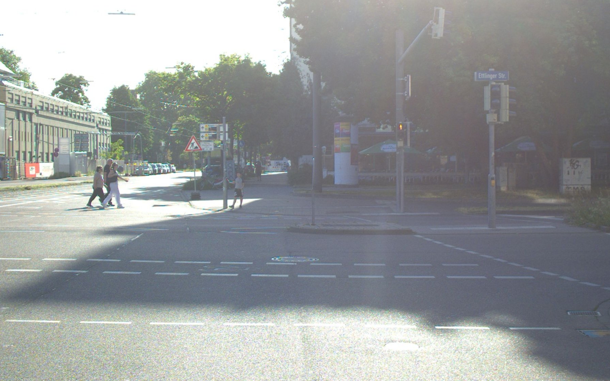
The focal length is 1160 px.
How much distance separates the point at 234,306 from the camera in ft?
42.9

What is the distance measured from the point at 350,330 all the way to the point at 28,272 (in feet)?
21.7

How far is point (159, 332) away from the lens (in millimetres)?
10929

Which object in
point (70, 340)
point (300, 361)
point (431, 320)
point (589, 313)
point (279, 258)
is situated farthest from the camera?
point (279, 258)

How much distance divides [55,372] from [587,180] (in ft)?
132

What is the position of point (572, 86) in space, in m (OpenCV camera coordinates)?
(10.58, -4.09, 46.01)

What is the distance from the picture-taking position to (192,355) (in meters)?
9.65

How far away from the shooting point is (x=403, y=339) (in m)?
10.7

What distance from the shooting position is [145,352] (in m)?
9.76

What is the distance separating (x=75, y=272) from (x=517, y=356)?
8.26 m

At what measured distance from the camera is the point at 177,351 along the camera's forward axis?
32.2 ft

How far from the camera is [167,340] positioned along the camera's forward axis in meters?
10.5

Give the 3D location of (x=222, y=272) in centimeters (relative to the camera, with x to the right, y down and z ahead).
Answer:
(-120, 119, 1693)

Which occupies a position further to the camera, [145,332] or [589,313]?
[589,313]

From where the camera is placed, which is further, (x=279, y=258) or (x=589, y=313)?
(x=279, y=258)

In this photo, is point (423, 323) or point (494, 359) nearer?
point (494, 359)

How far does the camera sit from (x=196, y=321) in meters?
11.7

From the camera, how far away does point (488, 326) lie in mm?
11829

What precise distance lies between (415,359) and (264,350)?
1301 millimetres

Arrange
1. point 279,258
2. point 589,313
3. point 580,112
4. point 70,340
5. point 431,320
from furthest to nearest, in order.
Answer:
point 580,112 → point 279,258 → point 589,313 → point 431,320 → point 70,340

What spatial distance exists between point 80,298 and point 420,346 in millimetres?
4870

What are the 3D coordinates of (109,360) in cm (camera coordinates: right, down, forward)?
(-159, 137, 948)

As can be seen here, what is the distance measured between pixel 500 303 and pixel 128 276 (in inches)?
207
